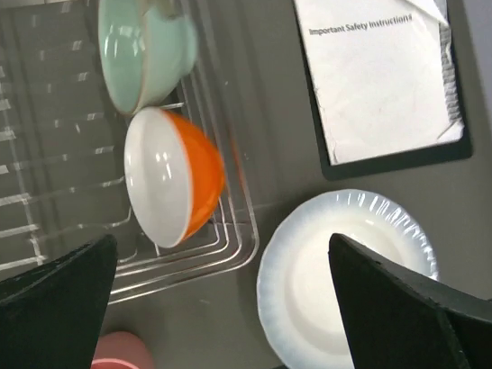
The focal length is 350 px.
* **sideways alignment to the round white plate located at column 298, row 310:** 7.8 centimeters right.
* **depth at the round white plate:** 39.0 centimeters.
